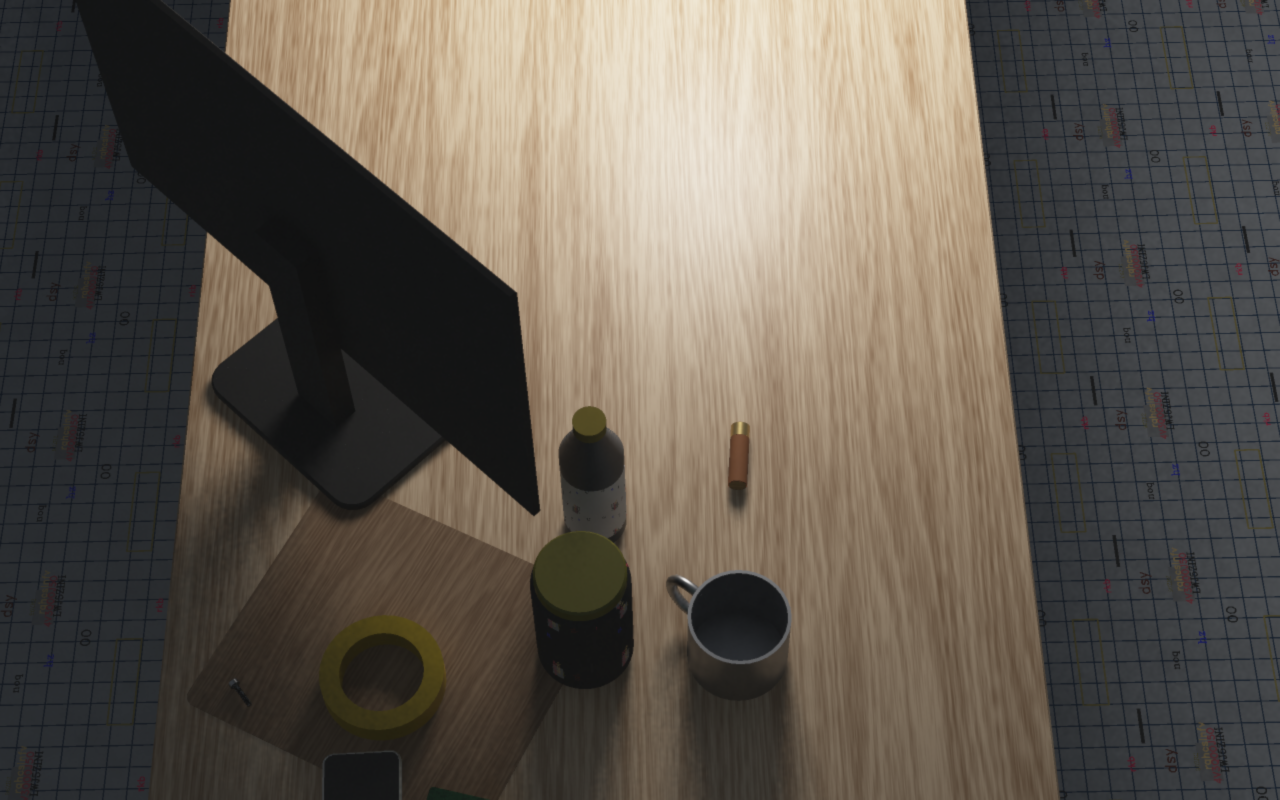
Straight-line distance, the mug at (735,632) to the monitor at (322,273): 1.6 ft.
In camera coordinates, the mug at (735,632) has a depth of 6.8 ft.
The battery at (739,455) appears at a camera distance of 7.0 ft.
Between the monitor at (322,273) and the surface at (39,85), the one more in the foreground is the monitor at (322,273).
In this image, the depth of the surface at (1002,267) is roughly 10.6 ft.
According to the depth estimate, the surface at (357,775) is 6.5 ft from the camera.
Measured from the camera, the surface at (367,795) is 6.5 ft away.
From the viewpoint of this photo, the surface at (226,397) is 7.2 ft away.
